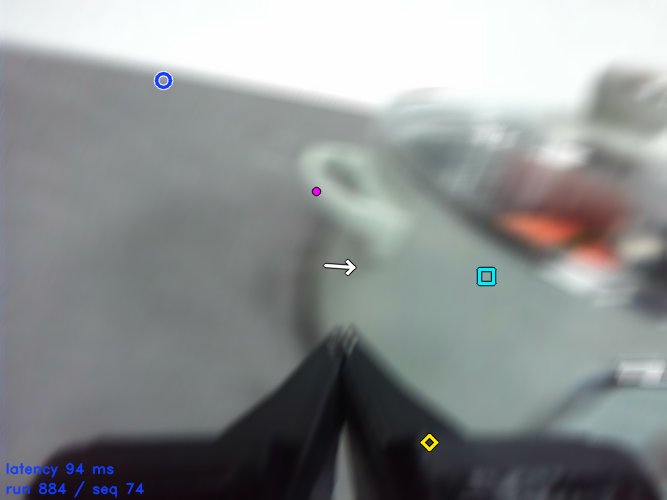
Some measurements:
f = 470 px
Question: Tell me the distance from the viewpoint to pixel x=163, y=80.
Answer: 64 centimetres.

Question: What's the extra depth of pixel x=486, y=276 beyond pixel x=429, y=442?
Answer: 13 centimetres.

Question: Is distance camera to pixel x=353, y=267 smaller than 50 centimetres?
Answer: Yep.

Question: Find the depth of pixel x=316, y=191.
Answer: 21 centimetres.

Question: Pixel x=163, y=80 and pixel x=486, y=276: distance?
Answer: 60 centimetres.

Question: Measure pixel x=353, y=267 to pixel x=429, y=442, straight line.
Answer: 18 centimetres.

